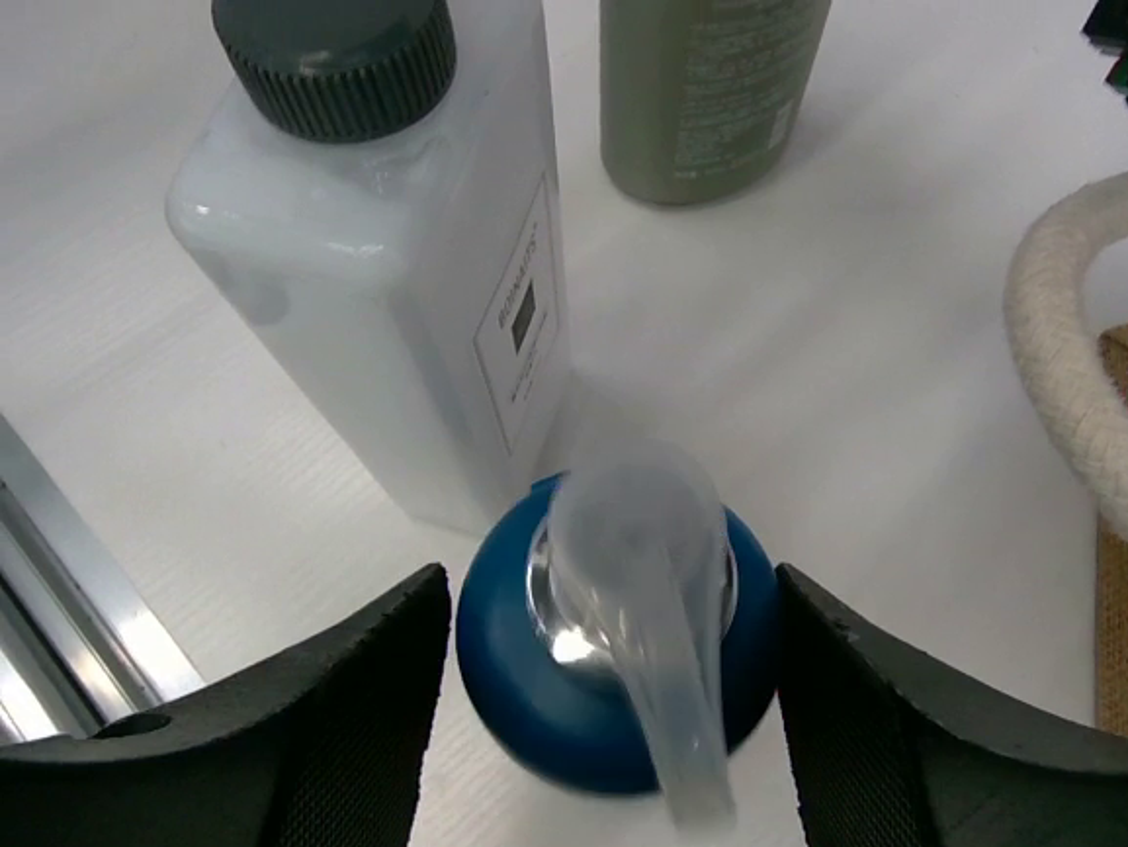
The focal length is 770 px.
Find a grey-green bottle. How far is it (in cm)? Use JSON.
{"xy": [702, 87], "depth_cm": 25.9}
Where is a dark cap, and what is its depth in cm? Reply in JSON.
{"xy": [348, 75], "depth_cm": 11.5}
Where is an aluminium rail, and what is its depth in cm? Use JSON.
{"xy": [61, 624], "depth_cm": 25.7}
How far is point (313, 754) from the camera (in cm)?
8.4
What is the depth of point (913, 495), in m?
0.282
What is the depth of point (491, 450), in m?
0.203
